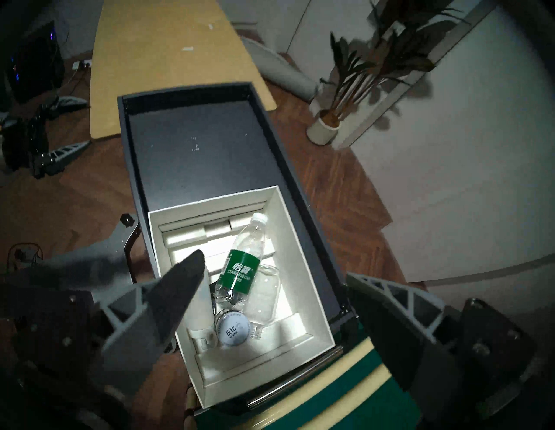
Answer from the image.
the spot where the storage box seen at (224, 372) is: what camera-relative move (left/right, up/down, forward/back) gets the green label seen at (241, 264) there? A rough figure will do. 3 cm to the left, 20 cm down, 2 cm back
Does the green label exceed the width that fits between gripper fingers opened to 9.6 cm? True or false? false
